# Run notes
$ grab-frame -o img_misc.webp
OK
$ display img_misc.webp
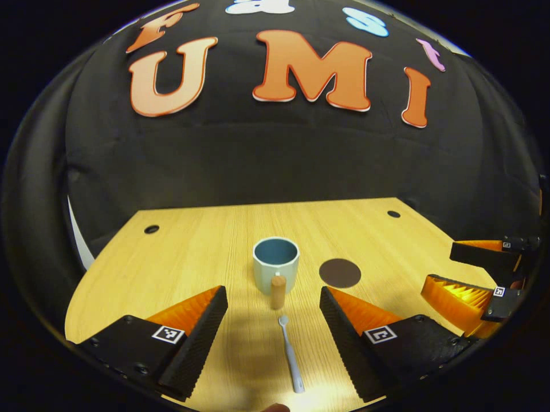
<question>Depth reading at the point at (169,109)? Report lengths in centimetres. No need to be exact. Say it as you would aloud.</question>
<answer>Forty-two centimetres</answer>
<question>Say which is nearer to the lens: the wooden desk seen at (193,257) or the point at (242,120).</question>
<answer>The wooden desk seen at (193,257)</answer>
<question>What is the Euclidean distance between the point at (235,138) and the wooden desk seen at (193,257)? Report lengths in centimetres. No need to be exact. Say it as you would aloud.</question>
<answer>Forty-one centimetres</answer>
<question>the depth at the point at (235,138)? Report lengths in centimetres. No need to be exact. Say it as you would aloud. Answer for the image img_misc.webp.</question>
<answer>Fifty-two centimetres</answer>
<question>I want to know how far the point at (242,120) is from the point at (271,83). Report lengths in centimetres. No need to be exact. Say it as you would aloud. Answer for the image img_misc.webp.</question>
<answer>Sixteen centimetres</answer>
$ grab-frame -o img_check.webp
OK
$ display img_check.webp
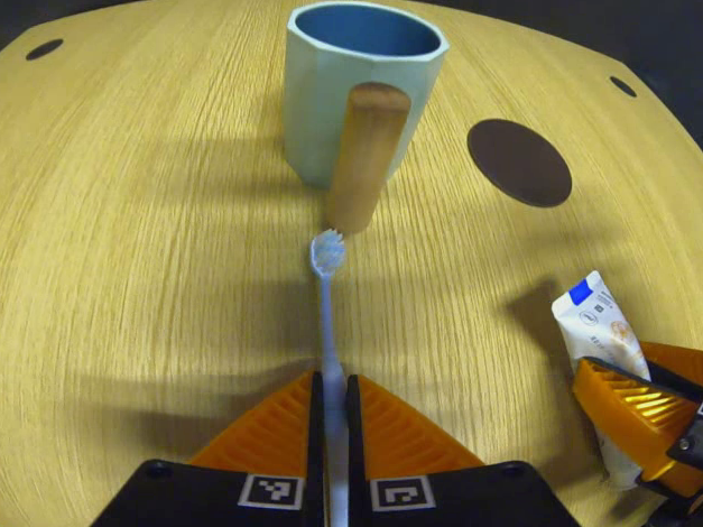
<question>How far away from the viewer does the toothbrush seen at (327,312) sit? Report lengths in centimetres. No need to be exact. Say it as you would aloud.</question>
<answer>Sixteen centimetres</answer>
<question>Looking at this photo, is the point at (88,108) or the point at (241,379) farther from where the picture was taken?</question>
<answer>The point at (88,108)</answer>
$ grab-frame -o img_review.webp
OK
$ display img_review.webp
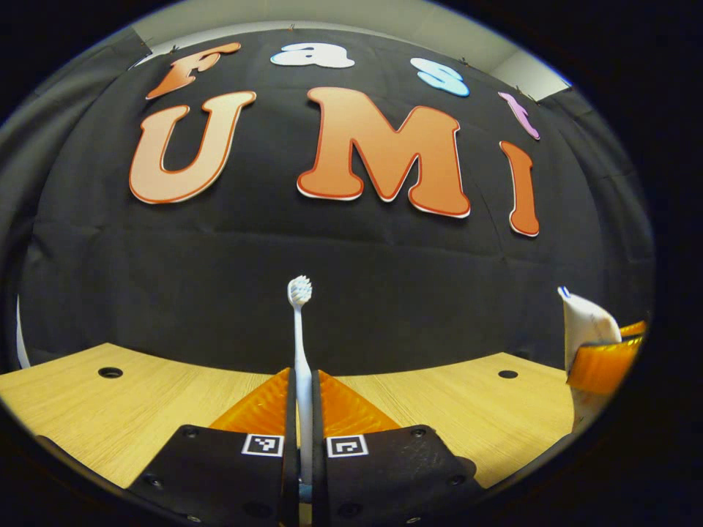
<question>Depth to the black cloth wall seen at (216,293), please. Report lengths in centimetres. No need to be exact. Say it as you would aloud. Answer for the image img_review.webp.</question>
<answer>Forty centimetres</answer>
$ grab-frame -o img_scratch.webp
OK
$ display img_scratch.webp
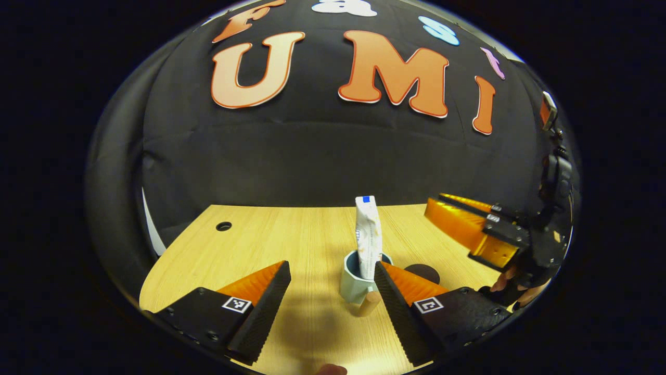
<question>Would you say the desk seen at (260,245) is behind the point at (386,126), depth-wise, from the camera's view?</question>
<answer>No</answer>
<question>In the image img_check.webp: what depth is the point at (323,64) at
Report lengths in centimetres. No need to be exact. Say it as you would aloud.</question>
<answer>Thirteen centimetres</answer>
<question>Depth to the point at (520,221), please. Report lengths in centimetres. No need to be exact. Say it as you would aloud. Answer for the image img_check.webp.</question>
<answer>Twenty-one centimetres</answer>
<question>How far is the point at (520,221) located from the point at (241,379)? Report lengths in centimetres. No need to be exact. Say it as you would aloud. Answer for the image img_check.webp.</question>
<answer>Nineteen centimetres</answer>
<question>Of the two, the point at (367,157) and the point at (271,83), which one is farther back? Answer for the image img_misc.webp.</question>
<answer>The point at (367,157)</answer>
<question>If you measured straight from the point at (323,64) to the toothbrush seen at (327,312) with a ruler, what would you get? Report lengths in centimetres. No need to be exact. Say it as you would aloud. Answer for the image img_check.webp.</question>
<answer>Twelve centimetres</answer>
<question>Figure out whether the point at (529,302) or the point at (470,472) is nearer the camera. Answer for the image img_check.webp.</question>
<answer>The point at (470,472)</answer>
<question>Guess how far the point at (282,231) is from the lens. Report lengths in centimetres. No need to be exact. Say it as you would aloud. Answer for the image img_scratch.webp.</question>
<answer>Forty-seven centimetres</answer>
